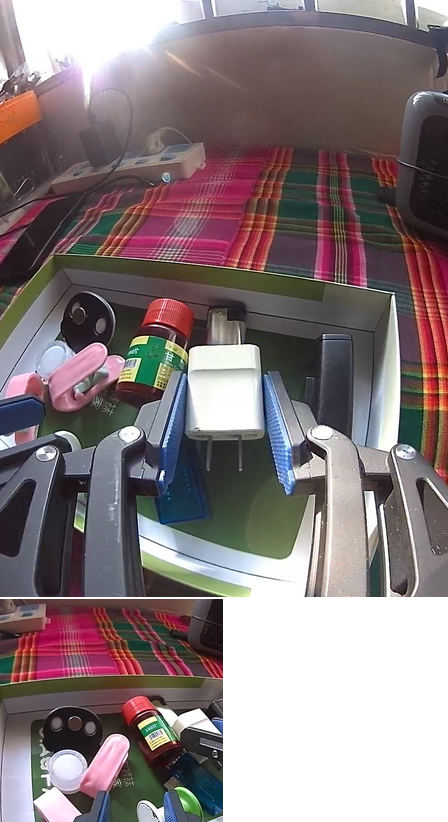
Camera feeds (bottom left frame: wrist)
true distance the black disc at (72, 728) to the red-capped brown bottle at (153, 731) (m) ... 0.060
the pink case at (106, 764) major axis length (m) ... 0.049
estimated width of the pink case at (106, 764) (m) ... 0.019
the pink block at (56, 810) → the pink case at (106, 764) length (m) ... 0.044
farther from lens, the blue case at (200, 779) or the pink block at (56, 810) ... blue case
